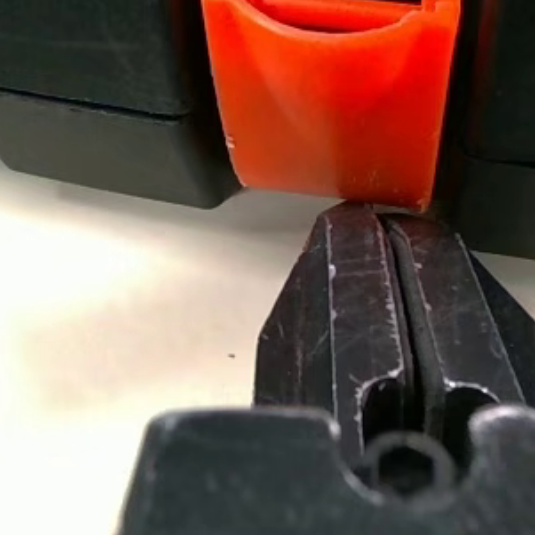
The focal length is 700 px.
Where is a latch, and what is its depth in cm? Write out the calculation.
Position in the image: (331, 80)
Edge pixels: (211, 66), (448, 88)
Apparent span = sqrt((448 - 211)**2 + (88 - 66)**2) = 238 px
Physical span ~ 2.4 cm
Depth = focal length * physical span / apparent span = 700 * 2.4 / 238 = 7.1 cm
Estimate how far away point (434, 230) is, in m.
0.080
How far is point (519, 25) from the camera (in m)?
0.064
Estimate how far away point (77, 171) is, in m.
0.107
